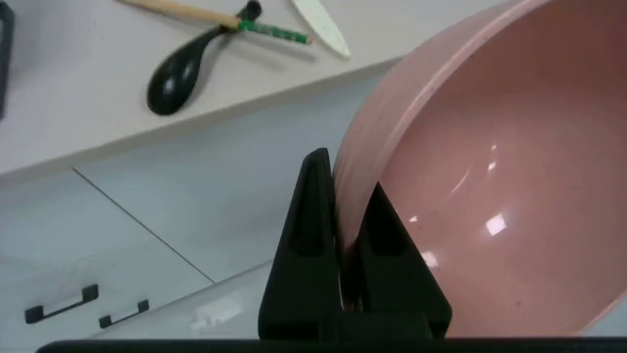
Checking: how far is the spot at 95,100 from my camera right now (centimetres)? 29.1 centimetres.
Which is nearest the camera out of the spot at 224,53 and the spot at 566,243? The spot at 566,243.
Say the depth of the spot at 281,214. (Unit: centimetres) 59.5 centimetres.
Given 10 centimetres, is the spot at 469,267 nearer the camera than that? Nope.
From the camera's point of view, which is nearer: the spot at 31,180 or the spot at 468,283? The spot at 468,283.
